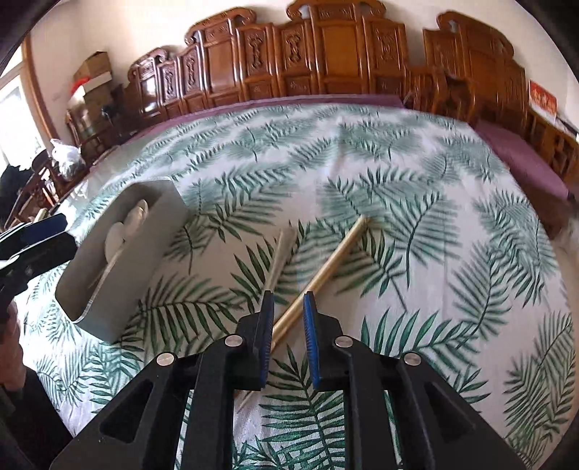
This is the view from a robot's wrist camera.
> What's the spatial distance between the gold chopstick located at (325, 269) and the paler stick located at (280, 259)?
Approximately 4.5 cm
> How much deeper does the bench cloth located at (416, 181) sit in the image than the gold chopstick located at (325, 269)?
Approximately 6.8 cm
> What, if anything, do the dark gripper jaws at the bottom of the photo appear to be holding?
Nothing clearly gripped; sticks lie near the jaws
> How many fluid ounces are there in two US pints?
32 fluid ounces
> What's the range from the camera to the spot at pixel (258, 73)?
Approximately 96.3 cm
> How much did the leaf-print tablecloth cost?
Can't tell from the photo
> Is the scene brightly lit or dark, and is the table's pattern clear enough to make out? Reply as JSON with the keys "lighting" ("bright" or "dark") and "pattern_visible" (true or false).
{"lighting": "bright", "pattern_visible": true}
